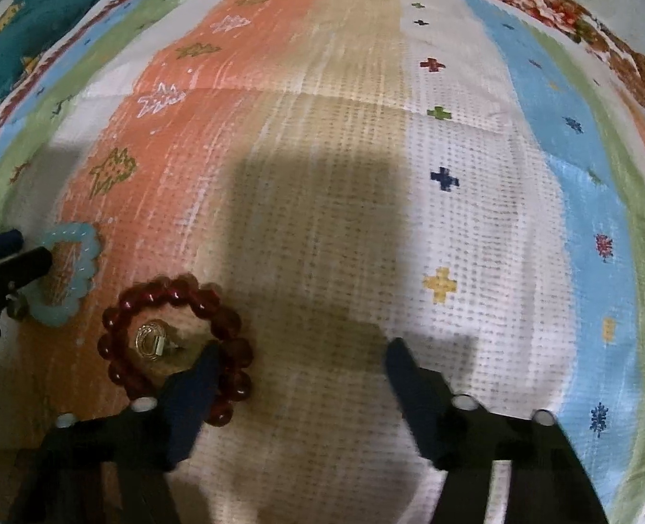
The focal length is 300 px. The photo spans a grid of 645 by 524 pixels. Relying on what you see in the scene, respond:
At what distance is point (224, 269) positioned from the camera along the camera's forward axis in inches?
4.93

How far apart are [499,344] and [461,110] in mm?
150

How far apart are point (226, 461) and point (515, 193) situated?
20.0cm

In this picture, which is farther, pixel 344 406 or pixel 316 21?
pixel 316 21

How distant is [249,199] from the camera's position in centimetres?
13.7

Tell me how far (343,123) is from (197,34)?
0.654ft

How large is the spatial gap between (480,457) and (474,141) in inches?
6.67

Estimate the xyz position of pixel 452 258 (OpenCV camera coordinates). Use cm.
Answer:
(6.1, -0.2, 12.9)

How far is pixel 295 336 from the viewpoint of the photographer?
0.117 meters

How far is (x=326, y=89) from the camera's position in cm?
16.8

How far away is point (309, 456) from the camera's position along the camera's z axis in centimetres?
9.8

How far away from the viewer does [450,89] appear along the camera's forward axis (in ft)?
0.570

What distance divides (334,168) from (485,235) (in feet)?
0.277

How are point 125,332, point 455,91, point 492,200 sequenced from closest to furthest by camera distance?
point 125,332
point 492,200
point 455,91

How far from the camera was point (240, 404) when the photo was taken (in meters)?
0.106

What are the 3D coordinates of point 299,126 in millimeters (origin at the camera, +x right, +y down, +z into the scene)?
(-13, -77, 155)

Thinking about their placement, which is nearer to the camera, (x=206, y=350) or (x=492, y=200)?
(x=206, y=350)

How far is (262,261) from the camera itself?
127 millimetres

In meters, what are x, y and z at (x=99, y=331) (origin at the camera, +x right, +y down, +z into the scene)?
(-0.109, 0.033, 0.112)

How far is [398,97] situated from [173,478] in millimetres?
245

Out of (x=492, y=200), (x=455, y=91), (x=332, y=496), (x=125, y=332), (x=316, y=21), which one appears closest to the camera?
(x=332, y=496)

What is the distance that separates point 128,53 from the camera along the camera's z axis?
0.646 ft

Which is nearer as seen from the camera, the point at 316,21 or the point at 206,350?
the point at 206,350
